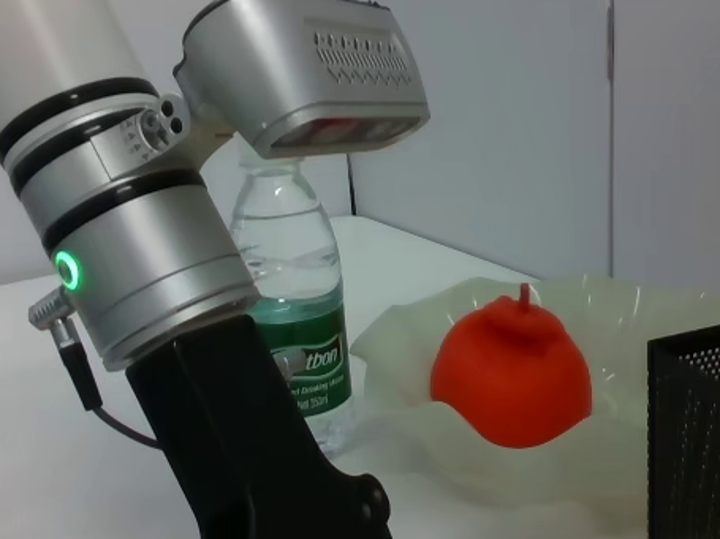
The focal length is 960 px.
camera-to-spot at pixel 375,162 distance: 98.5 centimetres
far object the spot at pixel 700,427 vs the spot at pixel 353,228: the spot at pixel 353,228
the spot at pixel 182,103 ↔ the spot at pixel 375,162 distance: 69.8 centimetres
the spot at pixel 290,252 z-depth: 48.5 centimetres
